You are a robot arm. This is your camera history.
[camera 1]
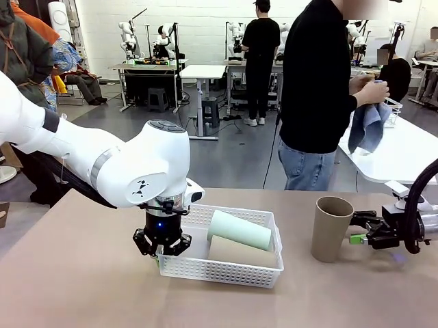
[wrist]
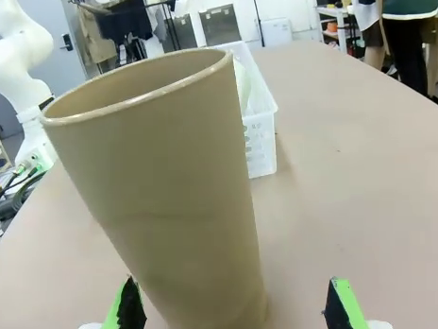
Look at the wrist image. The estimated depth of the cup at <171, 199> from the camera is 0.12 m.
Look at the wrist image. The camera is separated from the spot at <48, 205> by 0.41 m.
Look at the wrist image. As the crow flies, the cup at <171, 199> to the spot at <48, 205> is 0.36 m.
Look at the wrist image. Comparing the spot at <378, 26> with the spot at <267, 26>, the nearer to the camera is the spot at <378, 26>.
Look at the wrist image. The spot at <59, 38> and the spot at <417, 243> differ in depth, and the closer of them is the spot at <417, 243>.
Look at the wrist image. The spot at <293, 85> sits 0.57 m from the camera.
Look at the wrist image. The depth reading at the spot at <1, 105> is 4.07 m.
